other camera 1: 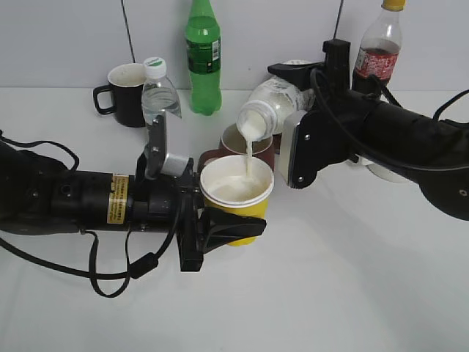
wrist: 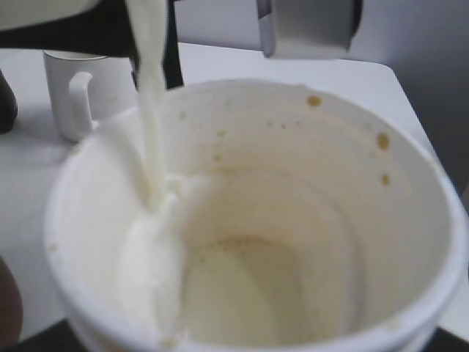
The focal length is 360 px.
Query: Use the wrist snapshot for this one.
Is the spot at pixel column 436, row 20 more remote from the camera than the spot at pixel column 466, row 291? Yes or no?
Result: Yes.
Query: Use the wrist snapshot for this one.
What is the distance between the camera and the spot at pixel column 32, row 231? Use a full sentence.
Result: Relative to the camera, the spot at pixel column 32, row 231 sits at a depth of 26.8 centimetres.
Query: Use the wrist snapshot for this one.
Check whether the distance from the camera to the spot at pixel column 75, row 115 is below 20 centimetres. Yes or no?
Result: No.
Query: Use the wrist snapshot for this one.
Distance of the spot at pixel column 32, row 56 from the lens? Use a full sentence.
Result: The camera sees the spot at pixel column 32, row 56 at a depth of 55.2 centimetres.
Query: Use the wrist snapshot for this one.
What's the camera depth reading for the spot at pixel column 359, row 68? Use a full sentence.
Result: The distance from the camera to the spot at pixel column 359, row 68 is 59.1 centimetres.
